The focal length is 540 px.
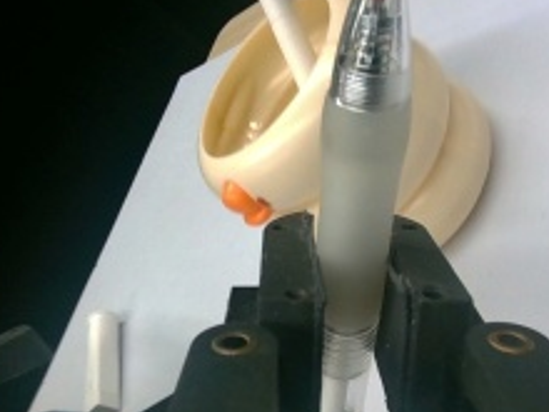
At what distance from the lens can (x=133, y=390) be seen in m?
0.38

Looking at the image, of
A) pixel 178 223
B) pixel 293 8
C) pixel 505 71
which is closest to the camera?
pixel 293 8

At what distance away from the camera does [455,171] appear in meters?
0.21

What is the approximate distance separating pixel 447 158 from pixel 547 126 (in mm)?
47

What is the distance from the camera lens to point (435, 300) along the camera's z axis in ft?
0.25

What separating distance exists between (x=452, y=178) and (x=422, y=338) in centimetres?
15.0

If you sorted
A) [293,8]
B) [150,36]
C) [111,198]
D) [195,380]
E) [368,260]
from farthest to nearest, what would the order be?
[150,36] → [111,198] → [293,8] → [368,260] → [195,380]

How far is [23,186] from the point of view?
3.918ft

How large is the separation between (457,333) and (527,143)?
175 millimetres

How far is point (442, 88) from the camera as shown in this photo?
0.21 meters

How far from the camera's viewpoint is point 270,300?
77 mm

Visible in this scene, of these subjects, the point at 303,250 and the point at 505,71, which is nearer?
the point at 303,250

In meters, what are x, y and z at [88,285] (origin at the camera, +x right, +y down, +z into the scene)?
(-0.188, 0.082, 0.553)

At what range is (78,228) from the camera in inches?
49.41

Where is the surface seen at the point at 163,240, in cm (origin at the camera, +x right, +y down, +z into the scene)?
(-9.4, 3.0, 46.5)

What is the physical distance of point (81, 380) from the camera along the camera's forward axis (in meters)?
0.46

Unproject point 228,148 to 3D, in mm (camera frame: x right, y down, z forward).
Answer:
(-21, -26, 246)

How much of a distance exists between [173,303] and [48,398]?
0.642 ft

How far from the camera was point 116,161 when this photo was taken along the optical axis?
1318mm

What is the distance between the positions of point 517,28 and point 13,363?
31.6 centimetres

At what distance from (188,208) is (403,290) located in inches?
15.25

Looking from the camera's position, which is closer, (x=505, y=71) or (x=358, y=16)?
(x=358, y=16)
